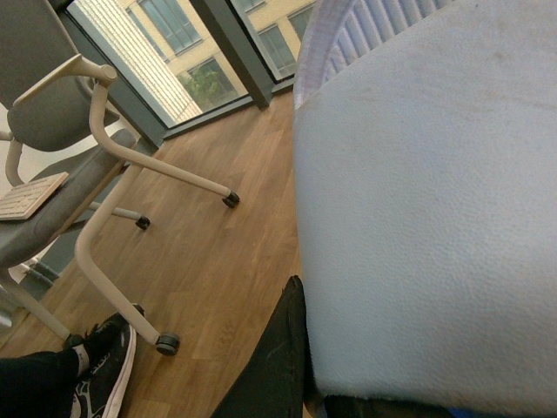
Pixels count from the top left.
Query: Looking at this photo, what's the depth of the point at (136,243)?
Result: 145.1cm
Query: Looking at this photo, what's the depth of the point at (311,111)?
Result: 8.1cm
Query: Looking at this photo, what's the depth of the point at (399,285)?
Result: 6.3cm
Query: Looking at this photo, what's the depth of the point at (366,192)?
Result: 6.7cm
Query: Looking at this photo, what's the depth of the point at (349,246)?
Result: 6.8cm
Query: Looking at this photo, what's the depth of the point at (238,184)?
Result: 131.2cm
